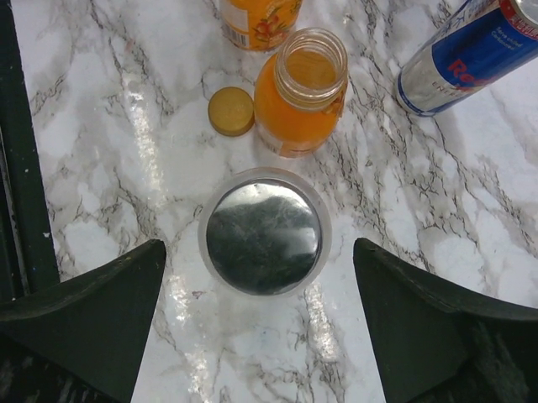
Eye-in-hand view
Which is safer from a crop that removes the top part of the photo, the orange bottle seen at (x=256, y=24) or the gold cap seen at (x=230, y=109)?
the gold cap
To drag a selection box from the center of the gold cap seen at (x=230, y=109) to the center of the silver-grey round lid in top-origin pixel coordinates, would the y displacement be negative or positive?
positive
Working up from the photo's lower edge, would the orange bottle seen at (x=256, y=24) be met sooner than the silver-grey round lid?
no
